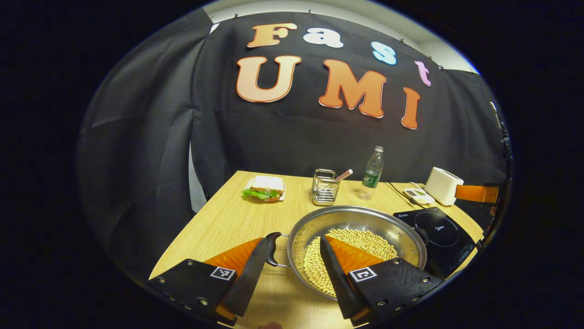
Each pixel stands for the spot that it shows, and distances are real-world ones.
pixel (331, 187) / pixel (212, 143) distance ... 62.3cm
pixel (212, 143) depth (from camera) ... 67.2cm
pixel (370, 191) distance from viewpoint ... 48.4cm
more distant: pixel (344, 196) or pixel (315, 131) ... pixel (315, 131)
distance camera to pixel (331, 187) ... 44.9cm
